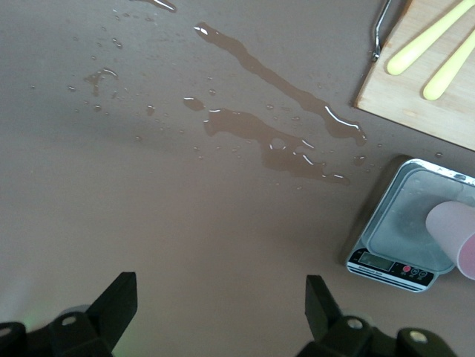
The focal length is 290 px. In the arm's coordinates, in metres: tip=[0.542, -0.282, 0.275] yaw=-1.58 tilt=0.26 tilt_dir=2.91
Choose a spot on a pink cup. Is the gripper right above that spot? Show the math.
Pink cup: at (453, 234)
Going straight down, the gripper lands at: (243, 160)
Offset right in the picture ≈ 0.255 m
Offset up in the picture ≈ -0.064 m
Picture right, in the arm's axes = (cos(yaw), sin(yaw)) = (cos(-1.58), sin(-1.58)) = (-0.009, -1.000)
Picture up, in the arm's axes = (-sin(yaw), cos(yaw)) = (1.000, -0.009)
Move = offset right * picture right + offset up * picture up = 0.255 * (-0.009, -1.000) + (-0.064) * (1.000, -0.009) = (-0.066, -0.254) m
Target = tip + move = (0.542, -0.282) + (-0.066, -0.254) = (0.476, -0.536) m
Distance to move = sqrt((-0.066)^2 + (-0.254)^2) = 0.262 m
Lined up (within 0.02 m)? 0.262 >= 0.02, so no
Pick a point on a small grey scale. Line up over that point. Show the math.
Small grey scale: at (401, 238)
Going straight down, the gripper lands at: (243, 160)
Offset right in the picture ≈ 0.230 m
Offset up in the picture ≈ -0.106 m
Picture right, in the arm's axes = (cos(yaw), sin(yaw)) = (cos(-1.58), sin(-1.58)) = (-0.009, -1.000)
Picture up, in the arm's axes = (-sin(yaw), cos(yaw)) = (1.000, -0.009)
Move = offset right * picture right + offset up * picture up = 0.230 * (-0.009, -1.000) + (-0.106) * (1.000, -0.009) = (-0.108, -0.229) m
Target = tip + move = (0.542, -0.282) + (-0.108, -0.229) = (0.434, -0.511) m
Distance to move = sqrt((-0.108)^2 + (-0.229)^2) = 0.253 m
Already lined up (within 0.02 m)? 0.253 >= 0.02, so no
